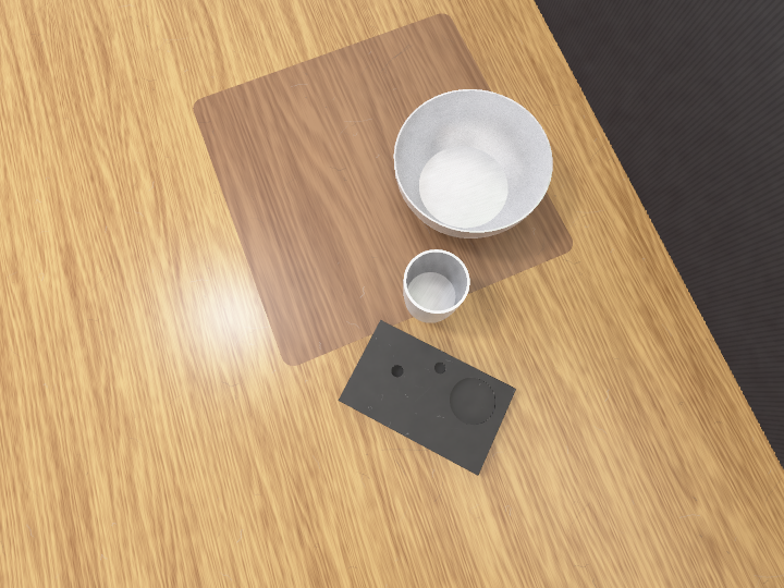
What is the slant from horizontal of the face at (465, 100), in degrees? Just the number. 82
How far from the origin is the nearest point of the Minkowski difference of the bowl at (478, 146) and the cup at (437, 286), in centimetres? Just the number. 2
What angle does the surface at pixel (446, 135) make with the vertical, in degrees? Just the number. 40
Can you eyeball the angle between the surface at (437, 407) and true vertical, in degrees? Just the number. 90
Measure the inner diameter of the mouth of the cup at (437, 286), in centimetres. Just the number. 5
